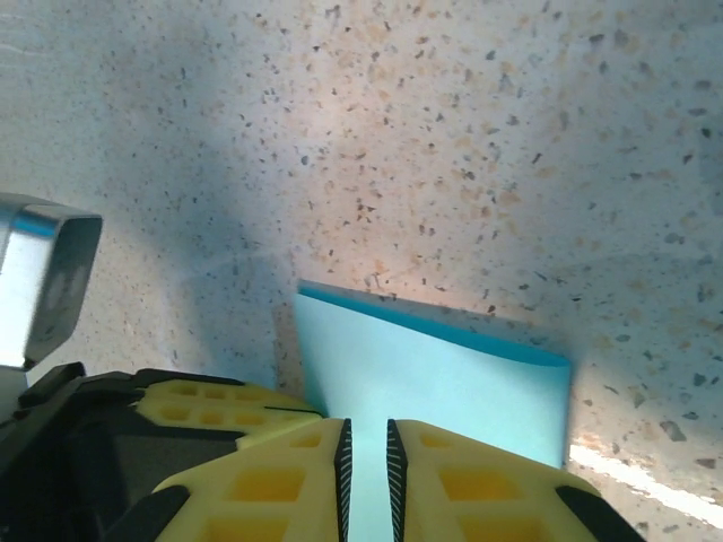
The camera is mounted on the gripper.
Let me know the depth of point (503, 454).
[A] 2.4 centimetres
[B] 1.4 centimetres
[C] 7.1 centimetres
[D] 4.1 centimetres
C
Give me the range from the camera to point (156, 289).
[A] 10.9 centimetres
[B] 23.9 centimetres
B
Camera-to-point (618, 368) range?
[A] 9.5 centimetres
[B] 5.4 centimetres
A
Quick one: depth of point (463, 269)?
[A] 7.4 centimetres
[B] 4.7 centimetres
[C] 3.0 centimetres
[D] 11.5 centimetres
D
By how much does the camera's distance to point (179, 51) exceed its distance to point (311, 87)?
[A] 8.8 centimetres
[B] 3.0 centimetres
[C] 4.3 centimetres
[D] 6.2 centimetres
C
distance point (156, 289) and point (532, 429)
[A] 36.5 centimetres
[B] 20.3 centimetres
B
